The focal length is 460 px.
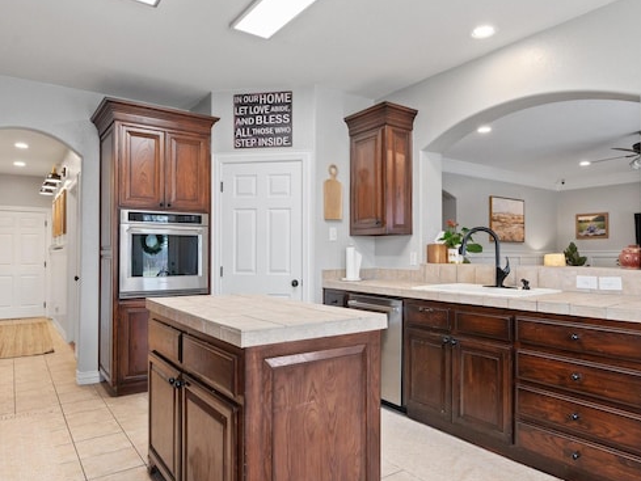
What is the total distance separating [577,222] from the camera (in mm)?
8950

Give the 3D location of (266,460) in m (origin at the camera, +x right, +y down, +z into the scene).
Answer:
(-0.18, 0.72, 1.47)

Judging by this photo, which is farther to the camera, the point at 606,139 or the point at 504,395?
the point at 606,139

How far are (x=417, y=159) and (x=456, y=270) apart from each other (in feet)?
3.42

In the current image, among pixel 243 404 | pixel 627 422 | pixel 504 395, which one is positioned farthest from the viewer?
pixel 504 395

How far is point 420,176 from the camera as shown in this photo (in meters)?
3.98

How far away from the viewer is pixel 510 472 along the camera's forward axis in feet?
7.71

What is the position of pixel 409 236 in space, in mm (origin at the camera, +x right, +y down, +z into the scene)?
(787, -32, 4035)

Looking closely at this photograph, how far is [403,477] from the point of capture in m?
2.31

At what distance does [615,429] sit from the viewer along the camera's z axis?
2045 mm

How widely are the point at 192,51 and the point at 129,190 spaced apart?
1.20 meters

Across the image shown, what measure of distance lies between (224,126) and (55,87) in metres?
1.48

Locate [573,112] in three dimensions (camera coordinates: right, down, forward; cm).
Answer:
(274, -139, 498)

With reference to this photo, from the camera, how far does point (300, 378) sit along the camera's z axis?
5.14ft

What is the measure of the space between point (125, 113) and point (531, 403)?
355 cm

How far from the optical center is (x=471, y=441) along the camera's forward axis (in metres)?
2.70

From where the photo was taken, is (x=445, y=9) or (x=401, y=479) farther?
(x=445, y=9)

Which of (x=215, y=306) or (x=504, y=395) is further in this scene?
(x=504, y=395)

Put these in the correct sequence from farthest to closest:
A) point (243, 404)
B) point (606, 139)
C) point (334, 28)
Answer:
1. point (606, 139)
2. point (334, 28)
3. point (243, 404)

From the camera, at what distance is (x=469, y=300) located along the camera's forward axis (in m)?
2.66

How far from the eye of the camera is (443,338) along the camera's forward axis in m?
2.82

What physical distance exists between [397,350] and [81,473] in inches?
79.1

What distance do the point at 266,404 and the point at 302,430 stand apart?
181mm
